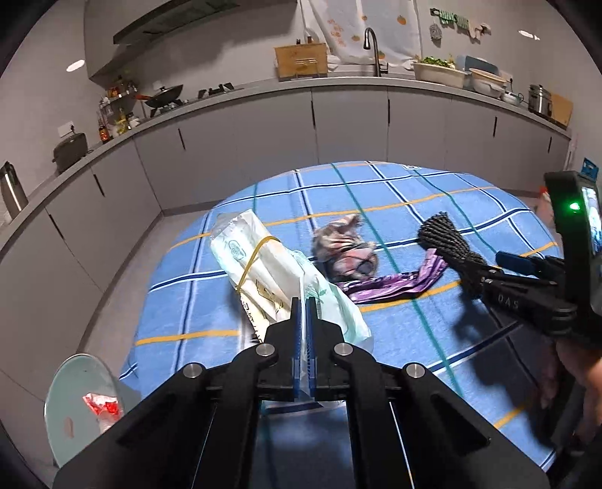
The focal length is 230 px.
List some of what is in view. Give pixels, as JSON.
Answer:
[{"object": "blue plaid tablecloth", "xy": [376, 331]}, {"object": "pale round bin", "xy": [79, 406]}]

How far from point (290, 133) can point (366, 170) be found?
95.6cm

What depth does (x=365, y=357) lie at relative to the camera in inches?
2.90

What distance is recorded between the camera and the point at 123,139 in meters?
1.076

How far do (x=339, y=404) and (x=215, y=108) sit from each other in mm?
1433

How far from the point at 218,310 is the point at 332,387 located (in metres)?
0.182

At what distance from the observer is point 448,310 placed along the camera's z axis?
0.194 metres

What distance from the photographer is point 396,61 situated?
4.165 feet

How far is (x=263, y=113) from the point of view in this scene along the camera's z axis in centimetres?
113.6

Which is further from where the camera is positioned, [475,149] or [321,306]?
[475,149]

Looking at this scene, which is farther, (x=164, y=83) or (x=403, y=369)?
(x=164, y=83)

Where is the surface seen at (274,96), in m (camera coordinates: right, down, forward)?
(-0.147, -0.824, 1.070)

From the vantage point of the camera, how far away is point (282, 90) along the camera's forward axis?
1.045 m

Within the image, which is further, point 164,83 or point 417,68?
point 164,83

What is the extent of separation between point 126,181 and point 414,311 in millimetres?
1684

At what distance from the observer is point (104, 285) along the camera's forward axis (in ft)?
3.254

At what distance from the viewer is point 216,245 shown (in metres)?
0.166

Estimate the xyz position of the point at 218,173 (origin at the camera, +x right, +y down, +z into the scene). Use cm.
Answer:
(-54.1, -48.6, 140.0)
